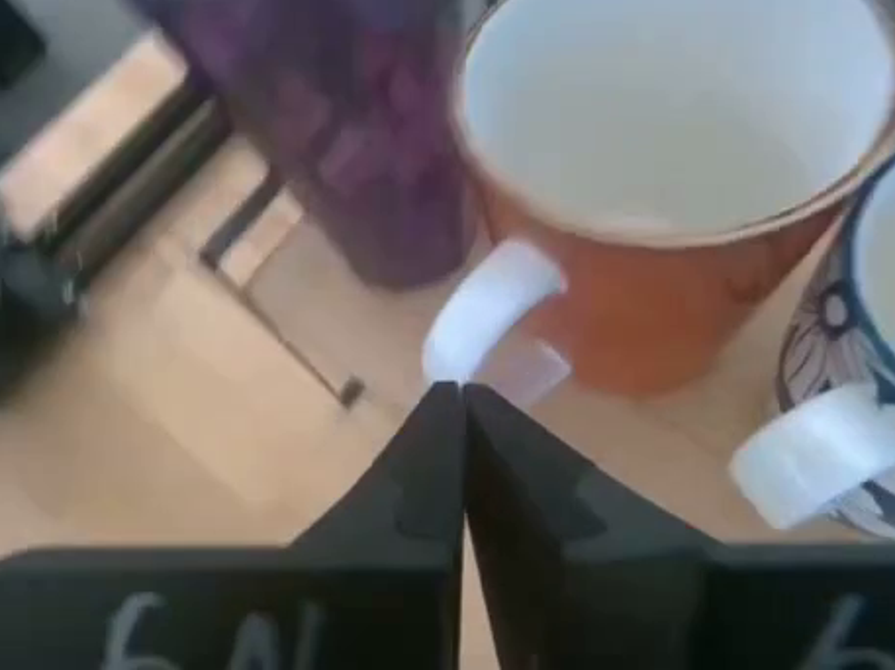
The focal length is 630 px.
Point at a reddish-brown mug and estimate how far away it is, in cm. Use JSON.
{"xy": [680, 95], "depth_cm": 14.7}
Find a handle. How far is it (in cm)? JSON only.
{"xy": [841, 437], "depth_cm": 11.8}
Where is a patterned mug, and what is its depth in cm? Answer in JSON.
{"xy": [894, 447], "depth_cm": 11.6}
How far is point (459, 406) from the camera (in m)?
0.10
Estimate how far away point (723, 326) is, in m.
0.17
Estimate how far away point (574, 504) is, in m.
0.07
